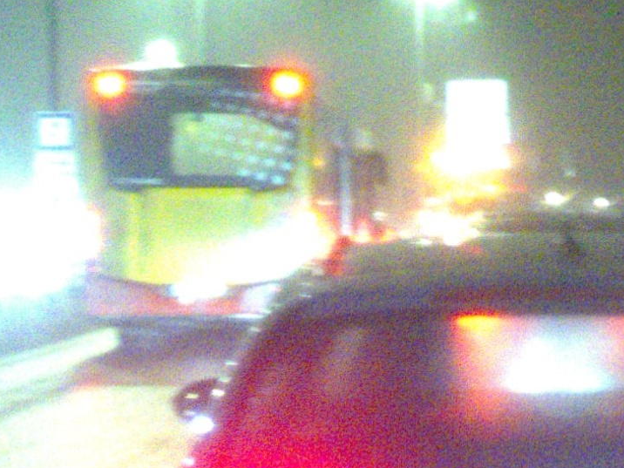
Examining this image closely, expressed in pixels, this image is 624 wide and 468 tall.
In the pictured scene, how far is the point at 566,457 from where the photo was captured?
16.8 ft

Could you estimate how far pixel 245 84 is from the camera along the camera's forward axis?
103ft

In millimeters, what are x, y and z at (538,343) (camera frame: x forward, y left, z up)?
(5318, -404, -195)

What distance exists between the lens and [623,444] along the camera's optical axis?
5185mm

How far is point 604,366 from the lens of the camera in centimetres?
521

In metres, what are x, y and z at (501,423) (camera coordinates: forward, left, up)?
(5.08, -0.32, -0.32)

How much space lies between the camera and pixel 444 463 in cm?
513

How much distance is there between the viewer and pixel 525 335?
5.43 meters

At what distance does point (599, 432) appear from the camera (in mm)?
5170

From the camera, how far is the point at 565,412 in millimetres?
5133

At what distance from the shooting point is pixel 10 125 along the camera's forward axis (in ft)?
149

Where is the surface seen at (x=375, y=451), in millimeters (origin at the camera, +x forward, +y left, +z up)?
(5142, -108, -372)

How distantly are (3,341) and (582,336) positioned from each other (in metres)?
29.1
